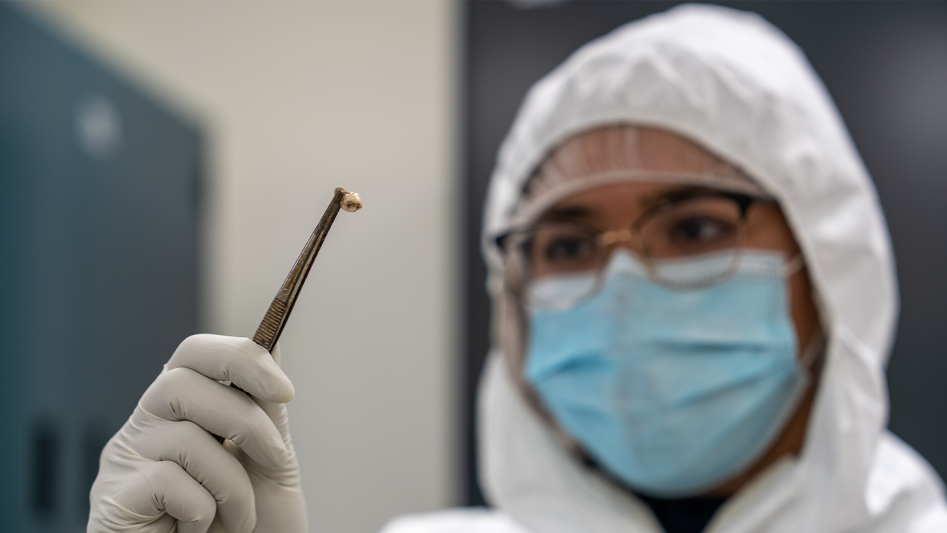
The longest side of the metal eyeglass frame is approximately 14.1 centimeters.
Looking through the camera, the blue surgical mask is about 38.4 centimeters away.
